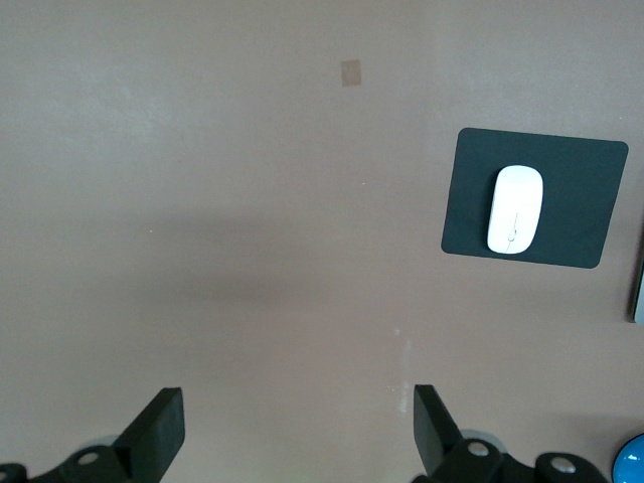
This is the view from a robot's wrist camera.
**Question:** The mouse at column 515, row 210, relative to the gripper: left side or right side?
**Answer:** Right

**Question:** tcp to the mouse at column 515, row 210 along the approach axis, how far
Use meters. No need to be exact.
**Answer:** 0.32m

